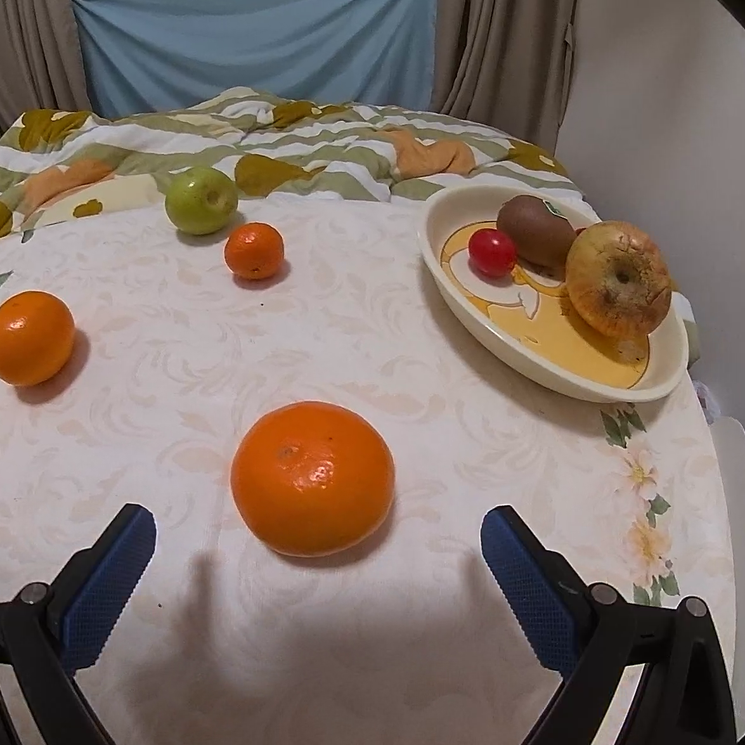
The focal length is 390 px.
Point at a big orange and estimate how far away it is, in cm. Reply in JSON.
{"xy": [312, 475], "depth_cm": 12.2}
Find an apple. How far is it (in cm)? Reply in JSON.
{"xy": [200, 194], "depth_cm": 23.0}
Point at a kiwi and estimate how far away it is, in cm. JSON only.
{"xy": [541, 234], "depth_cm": 20.7}
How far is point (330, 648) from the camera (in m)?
0.126
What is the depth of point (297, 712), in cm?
11.2
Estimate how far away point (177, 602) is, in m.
0.136
